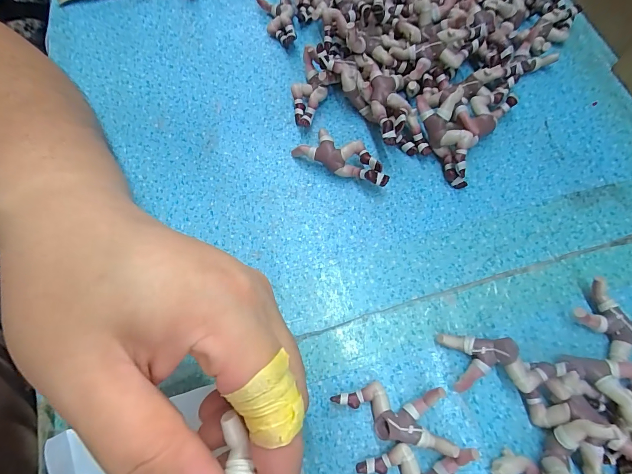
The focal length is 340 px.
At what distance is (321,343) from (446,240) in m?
0.097

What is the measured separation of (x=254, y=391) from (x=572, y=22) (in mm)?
333

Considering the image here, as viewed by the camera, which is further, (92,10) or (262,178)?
(92,10)

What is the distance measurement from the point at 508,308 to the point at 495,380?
1.56 inches

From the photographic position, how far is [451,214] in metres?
0.212

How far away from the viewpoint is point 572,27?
254mm

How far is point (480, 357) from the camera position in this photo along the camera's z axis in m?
0.173

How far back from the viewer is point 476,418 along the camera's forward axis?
0.171m

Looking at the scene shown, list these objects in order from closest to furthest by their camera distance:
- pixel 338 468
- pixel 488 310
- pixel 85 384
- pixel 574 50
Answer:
1. pixel 85 384
2. pixel 338 468
3. pixel 488 310
4. pixel 574 50

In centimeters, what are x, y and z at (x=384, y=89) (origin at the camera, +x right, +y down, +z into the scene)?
(4.3, -9.2, 21.2)

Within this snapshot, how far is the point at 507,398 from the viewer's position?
175mm

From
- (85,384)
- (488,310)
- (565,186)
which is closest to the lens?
(85,384)

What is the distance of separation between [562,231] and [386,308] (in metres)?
0.118

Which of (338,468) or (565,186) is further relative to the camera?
(565,186)

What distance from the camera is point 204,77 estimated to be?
0.266 meters

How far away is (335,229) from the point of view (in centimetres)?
21.2

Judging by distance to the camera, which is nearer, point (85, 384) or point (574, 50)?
point (85, 384)

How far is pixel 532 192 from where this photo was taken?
214 millimetres

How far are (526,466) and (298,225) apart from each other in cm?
16.8

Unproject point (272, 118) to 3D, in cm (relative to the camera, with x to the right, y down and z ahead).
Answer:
(-3.2, -8.7, 24.7)

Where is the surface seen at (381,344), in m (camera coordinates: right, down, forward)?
(0.036, 0.059, 0.186)

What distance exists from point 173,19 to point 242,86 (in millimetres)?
103

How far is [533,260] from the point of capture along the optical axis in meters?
0.199
